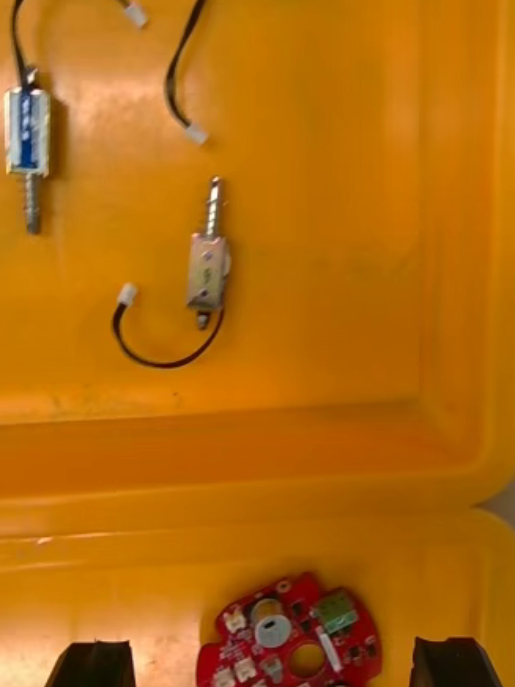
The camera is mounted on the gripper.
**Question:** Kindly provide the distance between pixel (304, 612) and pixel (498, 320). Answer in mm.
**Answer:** It's about 169 mm.

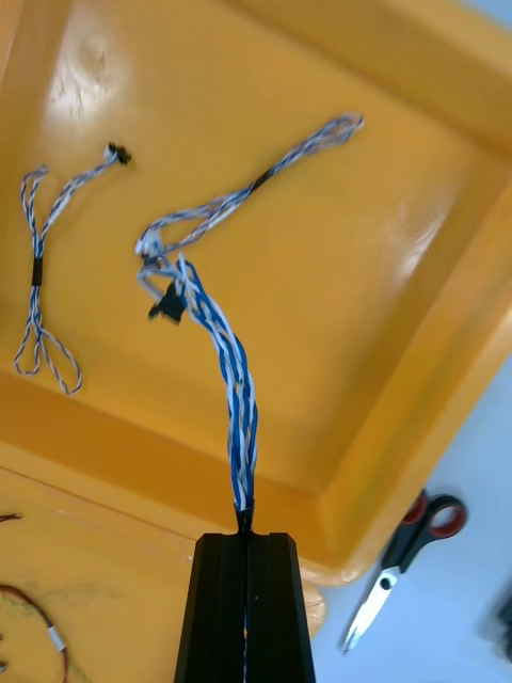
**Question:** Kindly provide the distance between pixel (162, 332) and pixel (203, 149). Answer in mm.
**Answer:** It's about 119 mm.

